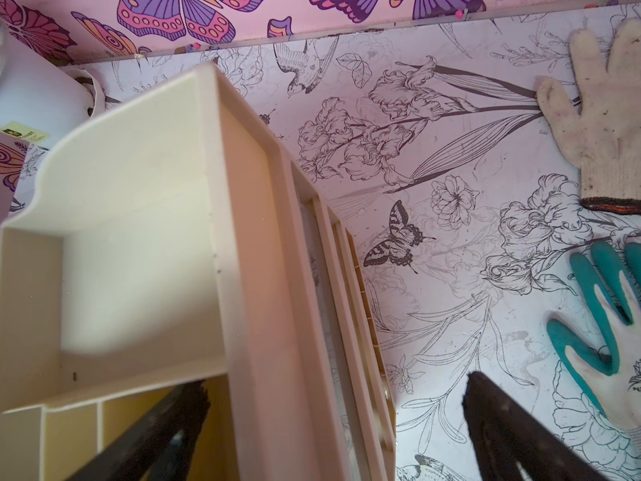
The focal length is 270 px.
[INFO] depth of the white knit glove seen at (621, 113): 11 in.
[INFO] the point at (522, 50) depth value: 13 in.
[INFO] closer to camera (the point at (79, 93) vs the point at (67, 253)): The point at (67, 253).
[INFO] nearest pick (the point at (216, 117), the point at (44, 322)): The point at (216, 117).
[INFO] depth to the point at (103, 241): 7 in.
